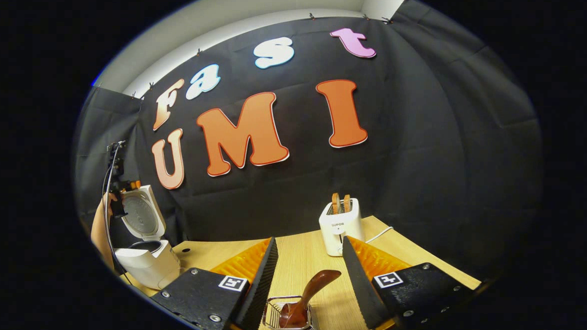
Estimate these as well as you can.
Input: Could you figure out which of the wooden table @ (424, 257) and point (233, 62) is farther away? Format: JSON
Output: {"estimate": "point (233, 62)"}
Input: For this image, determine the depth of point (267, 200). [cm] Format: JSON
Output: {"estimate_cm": 63.8}
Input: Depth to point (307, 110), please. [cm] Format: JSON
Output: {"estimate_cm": 57.8}
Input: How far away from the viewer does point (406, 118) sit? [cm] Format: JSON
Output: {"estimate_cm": 52.1}
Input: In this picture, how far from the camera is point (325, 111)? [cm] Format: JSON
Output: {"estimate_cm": 57.4}
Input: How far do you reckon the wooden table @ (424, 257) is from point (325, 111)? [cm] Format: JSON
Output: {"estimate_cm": 66.3}
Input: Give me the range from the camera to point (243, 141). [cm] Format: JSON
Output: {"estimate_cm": 60.0}
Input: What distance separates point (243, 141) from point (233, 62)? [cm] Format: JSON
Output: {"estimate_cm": 49.6}
